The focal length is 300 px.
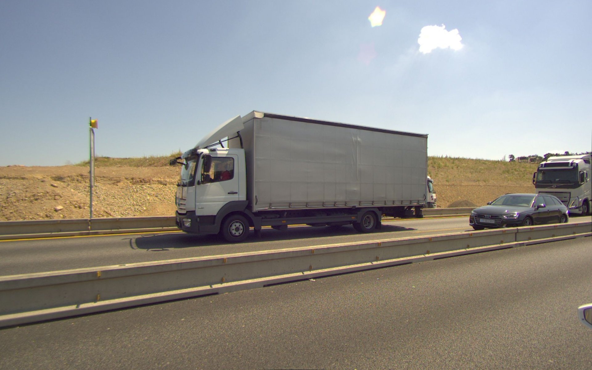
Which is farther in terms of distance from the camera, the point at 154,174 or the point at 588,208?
the point at 154,174

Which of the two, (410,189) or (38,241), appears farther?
(410,189)

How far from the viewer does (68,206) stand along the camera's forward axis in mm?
13967

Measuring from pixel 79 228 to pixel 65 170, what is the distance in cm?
2963

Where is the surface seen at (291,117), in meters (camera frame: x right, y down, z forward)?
(-0.19, -1.98, 8.98)

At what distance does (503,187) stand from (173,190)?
72.3 m

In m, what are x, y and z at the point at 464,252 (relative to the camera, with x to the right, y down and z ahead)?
(3.88, 1.45, 7.07)

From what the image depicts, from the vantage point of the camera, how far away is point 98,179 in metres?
33.6

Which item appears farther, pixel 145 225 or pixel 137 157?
pixel 137 157

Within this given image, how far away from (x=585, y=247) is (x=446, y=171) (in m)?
74.6

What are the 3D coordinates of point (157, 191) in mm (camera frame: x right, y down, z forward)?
(-16067, 419, 34698)

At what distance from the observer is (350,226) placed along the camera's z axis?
38.1 ft

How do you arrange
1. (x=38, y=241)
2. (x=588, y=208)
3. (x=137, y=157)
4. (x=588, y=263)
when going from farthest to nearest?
1. (x=137, y=157)
2. (x=588, y=208)
3. (x=38, y=241)
4. (x=588, y=263)

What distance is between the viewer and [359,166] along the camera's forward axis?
33.8 feet

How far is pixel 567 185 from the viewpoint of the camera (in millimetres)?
20182

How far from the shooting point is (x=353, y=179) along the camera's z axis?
404 inches

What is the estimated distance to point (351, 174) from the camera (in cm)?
1019

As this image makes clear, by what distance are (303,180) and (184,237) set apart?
3.80 meters

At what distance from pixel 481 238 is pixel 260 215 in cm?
586

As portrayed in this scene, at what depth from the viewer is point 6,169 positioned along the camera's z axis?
98.7 ft

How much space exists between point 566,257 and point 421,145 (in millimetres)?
6230

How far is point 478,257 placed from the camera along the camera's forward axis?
21.9 ft

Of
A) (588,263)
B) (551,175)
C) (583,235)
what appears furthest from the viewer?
(551,175)
